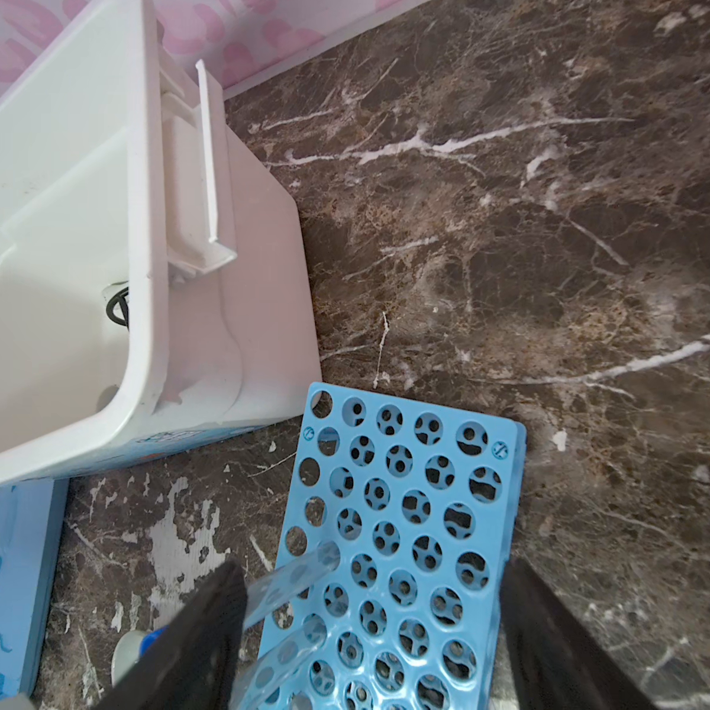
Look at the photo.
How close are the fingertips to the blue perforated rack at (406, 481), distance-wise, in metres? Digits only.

0.123

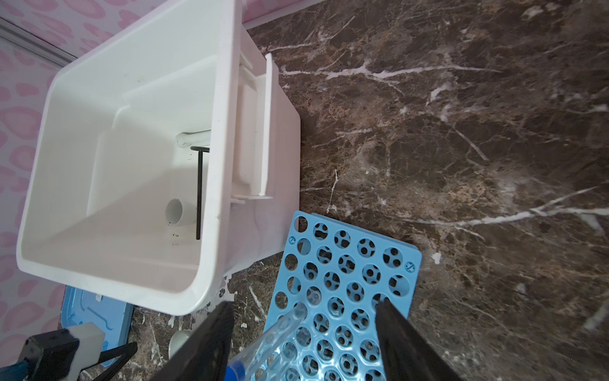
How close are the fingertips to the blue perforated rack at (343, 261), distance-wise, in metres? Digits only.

0.123

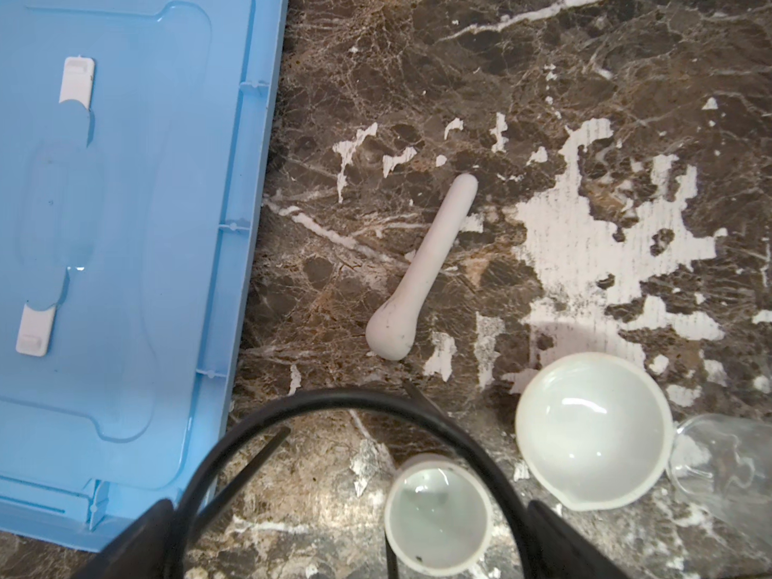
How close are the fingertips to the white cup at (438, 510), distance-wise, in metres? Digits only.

0.080

